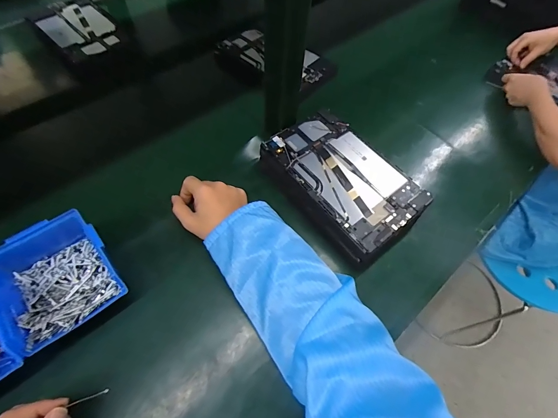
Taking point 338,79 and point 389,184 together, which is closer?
point 389,184

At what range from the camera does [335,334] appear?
0.332 meters

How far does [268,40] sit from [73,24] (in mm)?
519

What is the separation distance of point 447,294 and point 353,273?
787 millimetres

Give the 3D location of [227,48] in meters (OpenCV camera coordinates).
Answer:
(-0.114, -0.355, 0.673)

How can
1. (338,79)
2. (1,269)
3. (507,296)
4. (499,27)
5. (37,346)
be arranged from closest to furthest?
1. (37,346)
2. (1,269)
3. (338,79)
4. (499,27)
5. (507,296)

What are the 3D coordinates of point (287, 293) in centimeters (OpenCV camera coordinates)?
(1.0, 10.3, 37.3)

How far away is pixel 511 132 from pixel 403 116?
0.247 meters

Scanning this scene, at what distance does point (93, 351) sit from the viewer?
40.2cm

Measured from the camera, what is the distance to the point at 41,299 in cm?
39.8

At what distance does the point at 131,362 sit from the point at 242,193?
10.84 inches

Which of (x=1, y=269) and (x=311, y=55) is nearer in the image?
(x=1, y=269)

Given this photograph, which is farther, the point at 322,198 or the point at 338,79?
the point at 338,79

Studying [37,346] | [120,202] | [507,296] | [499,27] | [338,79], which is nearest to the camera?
[37,346]

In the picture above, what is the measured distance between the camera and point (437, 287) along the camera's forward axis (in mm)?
444

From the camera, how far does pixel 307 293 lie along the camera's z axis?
371 millimetres

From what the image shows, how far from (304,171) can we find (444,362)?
989 mm

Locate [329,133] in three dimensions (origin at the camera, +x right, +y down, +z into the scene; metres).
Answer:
(0.084, -0.127, 0.512)

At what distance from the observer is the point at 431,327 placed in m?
1.047

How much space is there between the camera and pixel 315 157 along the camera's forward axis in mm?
484

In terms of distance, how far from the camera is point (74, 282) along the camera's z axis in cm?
40.6

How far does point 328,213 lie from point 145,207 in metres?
0.419

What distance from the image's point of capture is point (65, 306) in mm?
391
